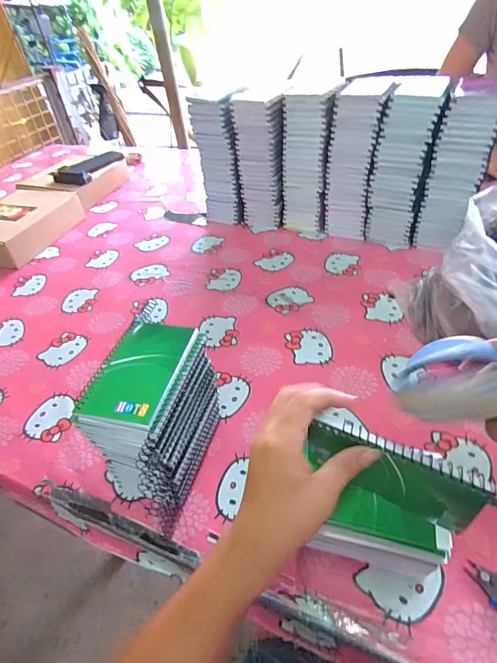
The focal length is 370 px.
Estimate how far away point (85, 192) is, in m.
1.099
